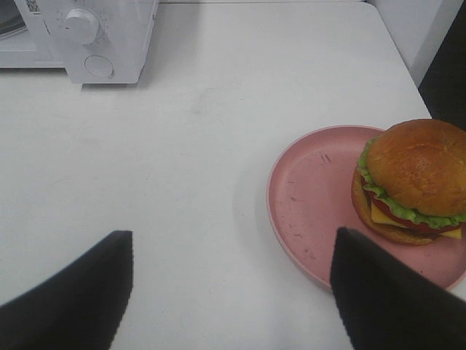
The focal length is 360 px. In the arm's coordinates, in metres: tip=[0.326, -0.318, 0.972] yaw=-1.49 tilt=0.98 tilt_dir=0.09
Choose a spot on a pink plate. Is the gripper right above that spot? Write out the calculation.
Pink plate: at (306, 197)
Spot straight below the gripper: below the picture
Offset right in the picture ≈ 0.087 m
Offset up in the picture ≈ 0.157 m
Picture right, in the arm's axes = (cos(yaw), sin(yaw)) = (cos(-1.49), sin(-1.49)) = (0.081, -0.997)
Picture up, in the arm's axes = (-sin(yaw), cos(yaw)) = (0.997, 0.081)
Move = offset right × picture right + offset up × picture up = 0.087 × (0.081, -0.997) + 0.157 × (0.997, 0.081) = (0.164, -0.074) m
Target = tip + move = (0.326, -0.318) + (0.164, -0.074) = (0.490, -0.392) m
Distance to move = √(0.164² + (-0.074)²) = 0.180 m
Lined up (within 0.02 m)? 0.180 ≥ 0.02, so no
